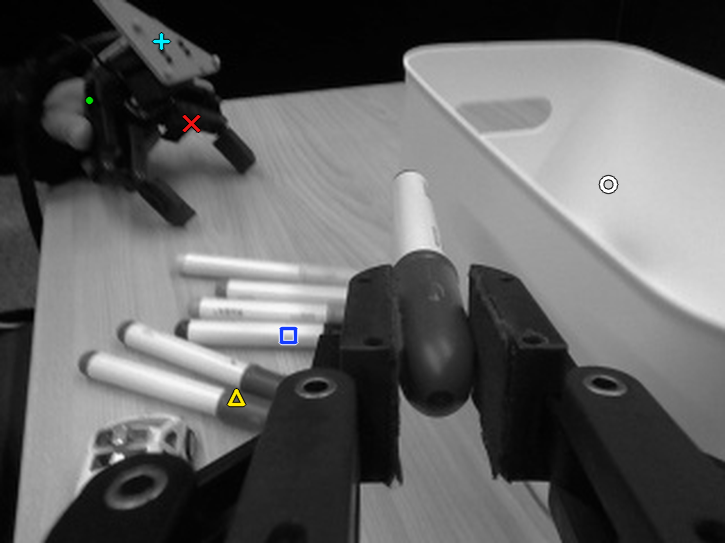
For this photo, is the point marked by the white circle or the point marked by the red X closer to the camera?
The point marked by the white circle.
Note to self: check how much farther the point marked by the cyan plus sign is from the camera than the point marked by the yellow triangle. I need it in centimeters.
Around 9.8cm.
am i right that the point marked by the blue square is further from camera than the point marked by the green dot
Nope.
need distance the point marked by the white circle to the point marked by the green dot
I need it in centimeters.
Around 39.3cm.
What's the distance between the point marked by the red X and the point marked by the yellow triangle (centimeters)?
Around 27.2cm.
